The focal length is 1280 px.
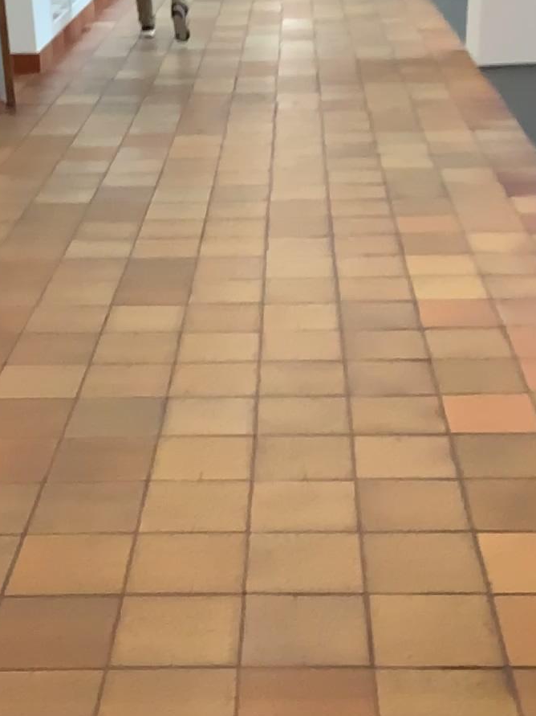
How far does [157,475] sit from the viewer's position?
122 inches

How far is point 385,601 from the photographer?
2.58 m

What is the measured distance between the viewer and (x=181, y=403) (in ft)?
11.4

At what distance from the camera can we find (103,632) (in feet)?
8.16

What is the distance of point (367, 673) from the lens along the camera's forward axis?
236cm

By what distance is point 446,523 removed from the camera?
2866 millimetres

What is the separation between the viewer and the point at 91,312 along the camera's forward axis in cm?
415

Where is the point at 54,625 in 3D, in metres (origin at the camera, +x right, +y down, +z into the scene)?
(-0.42, 0.53, 2.51)

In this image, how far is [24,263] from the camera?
4599 millimetres

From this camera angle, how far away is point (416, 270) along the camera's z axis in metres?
4.45

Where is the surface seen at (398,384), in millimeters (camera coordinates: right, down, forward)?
(364, 75, 3573)
